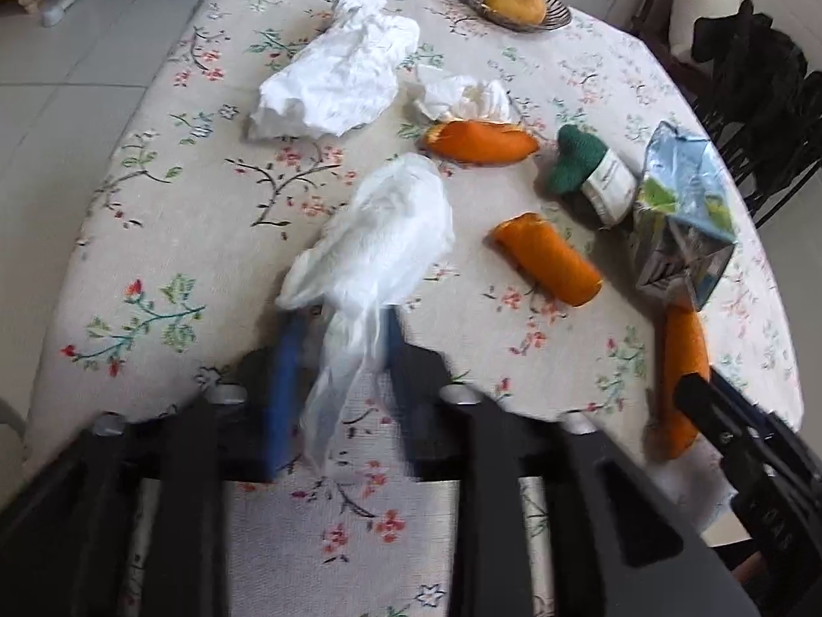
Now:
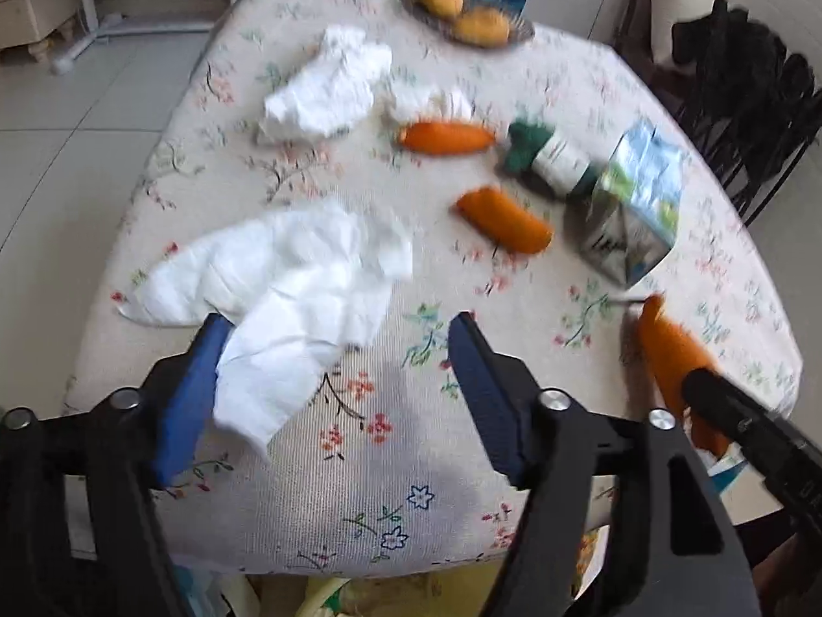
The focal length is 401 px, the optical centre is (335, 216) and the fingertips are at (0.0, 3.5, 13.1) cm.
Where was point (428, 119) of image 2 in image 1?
[462, 118]
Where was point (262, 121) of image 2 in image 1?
[256, 111]
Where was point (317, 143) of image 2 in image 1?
[325, 139]
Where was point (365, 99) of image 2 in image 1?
[388, 86]
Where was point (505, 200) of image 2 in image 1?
[552, 234]
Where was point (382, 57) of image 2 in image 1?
[408, 33]
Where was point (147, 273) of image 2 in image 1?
[104, 319]
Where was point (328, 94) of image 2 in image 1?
[343, 78]
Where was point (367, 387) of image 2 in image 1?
[378, 479]
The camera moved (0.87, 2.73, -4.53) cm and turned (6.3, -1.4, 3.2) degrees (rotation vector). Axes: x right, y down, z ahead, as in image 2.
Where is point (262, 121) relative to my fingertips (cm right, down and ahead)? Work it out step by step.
Same point in image 1: (256, 111)
Lens distortion: small
With the camera's turn undone = (256, 111) rotated by (-6.3, 1.4, -3.2) degrees = (263, 161)
Shift in y = 161 - 121 = 40 px
Pixels from centre = 161 - 216 = -55 px
Depth = (focal length * move down - pixels from centre * move ahead) / shift = (401 * 2.73 - (-55) * (-4.53)) / 40 = (1094.73 - 249.15) / 40 = 845.58 / 40 = 21.1 cm
Right of the camera: about -4.0 cm
Down from the camera: about -5.1 cm
Offset = (right, down, depth) - fingertips = (-4.0, -5.1, 21.1) - (0.0, 3.5, 13.1) = (-4.0, -8.6, 8.0) cm
Is that point where the fingertips would close? no
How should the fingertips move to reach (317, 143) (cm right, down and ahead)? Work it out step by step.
Same point in image 1: (325, 139)
Lens distortion: small
With the camera's turn undone = (325, 139) rotated by (-6.3, 1.4, -3.2) degrees = (332, 184)
Shift in y = 184 - 143 = 41 px
Pixels from centre = 184 - 216 = -32 px
Depth = (focal length * move down - pixels from centre * move ahead) / shift = (401 * 2.73 - (-32) * (-4.53)) / 41 = (1094.73 - 144.96) / 41 = 949.77 / 41 = 23.2 cm
Right of the camera = (x - centre x) * depth / focal length = (317 - 335) * 23.2 / 401 = -1.0 cm
Down from the camera = (y - centre y) * depth / focal length = (143 - 216) * 23.2 / 401 = -4.2 cm
Offset = (right, down, depth) - fingertips = (-1.0, -4.2, 23.2) - (0.0, 3.5, 13.1) = (-1.0, -7.7, 10.1) cm
Is that point where the fingertips would close? no
